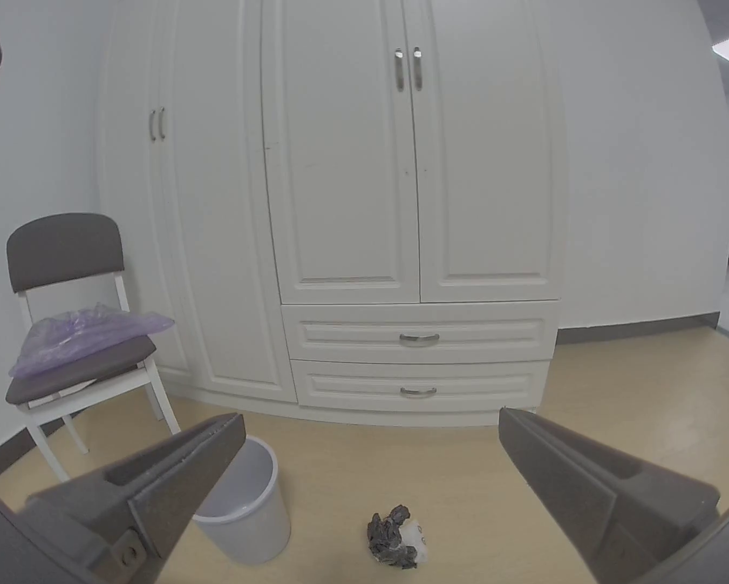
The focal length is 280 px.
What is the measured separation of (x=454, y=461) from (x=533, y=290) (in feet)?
1.743

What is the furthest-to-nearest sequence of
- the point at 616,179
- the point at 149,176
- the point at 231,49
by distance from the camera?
the point at 616,179
the point at 149,176
the point at 231,49

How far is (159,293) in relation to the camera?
0.881 m

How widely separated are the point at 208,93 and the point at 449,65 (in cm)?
68.0

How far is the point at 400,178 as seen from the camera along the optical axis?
0.649 meters

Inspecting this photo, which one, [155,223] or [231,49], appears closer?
[231,49]

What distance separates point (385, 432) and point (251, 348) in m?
0.519

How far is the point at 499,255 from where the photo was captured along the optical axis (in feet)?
2.188

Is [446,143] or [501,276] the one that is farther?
[501,276]

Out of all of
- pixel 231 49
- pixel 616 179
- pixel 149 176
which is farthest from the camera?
pixel 616 179

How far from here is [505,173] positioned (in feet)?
1.977

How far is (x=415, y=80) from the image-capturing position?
0.565 metres

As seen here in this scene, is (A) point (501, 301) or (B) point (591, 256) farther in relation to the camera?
(B) point (591, 256)

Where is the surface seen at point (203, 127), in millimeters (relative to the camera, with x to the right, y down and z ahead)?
(-480, -479, 675)

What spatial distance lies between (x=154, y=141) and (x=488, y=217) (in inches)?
41.35

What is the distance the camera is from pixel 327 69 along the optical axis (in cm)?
58.6

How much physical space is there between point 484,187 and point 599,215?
0.929 m

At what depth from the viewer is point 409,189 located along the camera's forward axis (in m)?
0.654

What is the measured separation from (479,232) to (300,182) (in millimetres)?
476

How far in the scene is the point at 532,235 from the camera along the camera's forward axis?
0.637 metres

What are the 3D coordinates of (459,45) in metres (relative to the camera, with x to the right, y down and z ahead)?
(0.233, -0.600, 0.517)

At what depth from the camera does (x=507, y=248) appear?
2.156 feet

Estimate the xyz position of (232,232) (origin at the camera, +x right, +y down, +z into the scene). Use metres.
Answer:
(-0.385, -0.170, 0.760)
